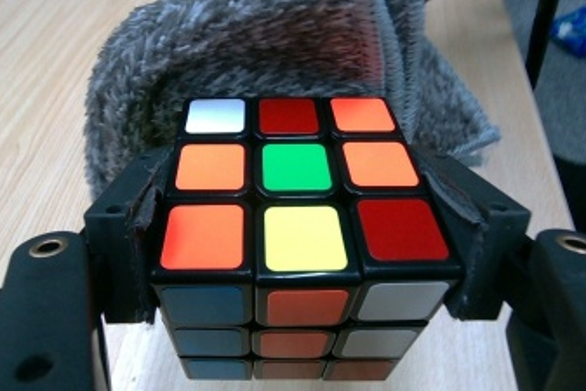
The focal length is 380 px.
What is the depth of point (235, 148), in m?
0.094
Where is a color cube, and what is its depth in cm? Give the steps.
Position in the image: (306, 271)
Edge pixels: (157, 238), (446, 238)
Apparent size = 446 − 157 = 289 px
Physical size ≈ 6.0 cm
Distance = focal length × physical size ÷ apparent size = 380 × 6.0 ÷ 289 = 7.9 cm
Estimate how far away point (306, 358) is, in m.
0.094
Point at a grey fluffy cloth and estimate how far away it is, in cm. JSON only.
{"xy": [258, 35], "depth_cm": 10.8}
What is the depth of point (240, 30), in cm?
10.6
